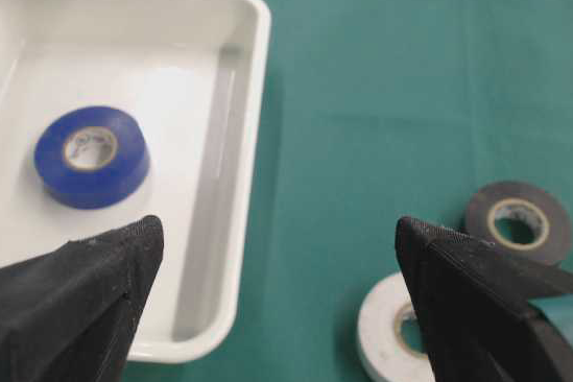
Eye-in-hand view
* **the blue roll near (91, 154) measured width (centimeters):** 7
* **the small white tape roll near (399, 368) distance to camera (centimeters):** 37
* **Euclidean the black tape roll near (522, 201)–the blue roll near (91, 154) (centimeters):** 29
